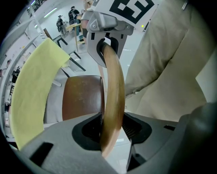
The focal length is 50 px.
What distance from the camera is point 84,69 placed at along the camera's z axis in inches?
36.01

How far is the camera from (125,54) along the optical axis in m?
1.13

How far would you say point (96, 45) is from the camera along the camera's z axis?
0.280 feet

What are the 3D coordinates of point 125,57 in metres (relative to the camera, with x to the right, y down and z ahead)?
(0.357, -0.718, 1.108)

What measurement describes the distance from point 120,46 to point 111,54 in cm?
4.5

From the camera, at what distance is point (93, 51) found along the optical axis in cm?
9.4

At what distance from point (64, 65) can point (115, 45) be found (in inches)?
23.66

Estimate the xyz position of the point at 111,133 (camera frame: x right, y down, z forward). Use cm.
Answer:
(0.2, 7.5, 6.7)

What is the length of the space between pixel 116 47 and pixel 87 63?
43.23 inches

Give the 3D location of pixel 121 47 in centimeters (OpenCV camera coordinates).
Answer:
(2.9, -10.2, 11.0)

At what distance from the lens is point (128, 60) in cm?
107.8

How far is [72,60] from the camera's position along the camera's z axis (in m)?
0.62

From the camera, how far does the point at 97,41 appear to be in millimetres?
77

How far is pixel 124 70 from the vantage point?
1001 millimetres

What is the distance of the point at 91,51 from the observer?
0.09 meters
